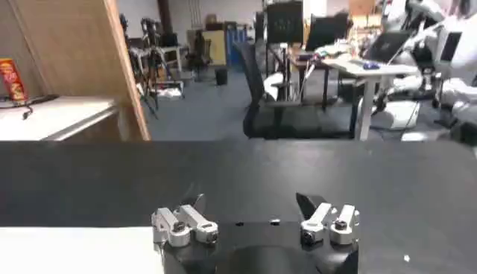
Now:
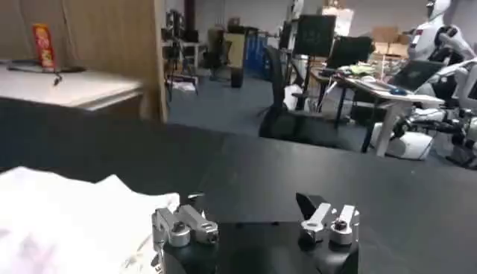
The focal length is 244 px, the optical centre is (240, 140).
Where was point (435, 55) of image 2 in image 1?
[411, 21]
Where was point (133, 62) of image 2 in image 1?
[105, 80]
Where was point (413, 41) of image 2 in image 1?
[384, 12]
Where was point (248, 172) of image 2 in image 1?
[204, 180]
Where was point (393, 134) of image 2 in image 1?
[374, 108]
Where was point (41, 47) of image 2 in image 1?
[9, 81]
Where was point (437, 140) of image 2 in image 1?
[423, 104]
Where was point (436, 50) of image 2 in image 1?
[409, 17]
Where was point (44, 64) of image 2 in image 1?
[14, 98]
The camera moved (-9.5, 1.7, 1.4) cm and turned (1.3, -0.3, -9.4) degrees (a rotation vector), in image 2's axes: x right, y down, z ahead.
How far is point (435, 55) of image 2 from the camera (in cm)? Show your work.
In image 1: (411, 21)
Lens distortion: small
Without the rotation = (411, 21) rotated by (-1.3, 0.3, 9.4) degrees = (428, 57)
Parallax in x = 428 − 435 = -7 px, too small to triangulate
Depth ≈ 237.8 cm
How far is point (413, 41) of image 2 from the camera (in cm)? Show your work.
In image 1: (384, 12)
Lens distortion: small
Without the rotation = (384, 12) rotated by (-1.3, 0.3, 9.4) degrees = (403, 44)
Parallax in x = 403 − 413 = -10 px
Pixels from centre = 403 − 240 = 163 px
Depth = (focal length × move right − pixels from centre × move ahead) ÷ parallax = (244 × (-9.5) − 163 × 1.4) ÷ (-10) = (-2318 − 228.2) ÷ (-10) = -2546.2 ÷ (-10) = 254.6 cm
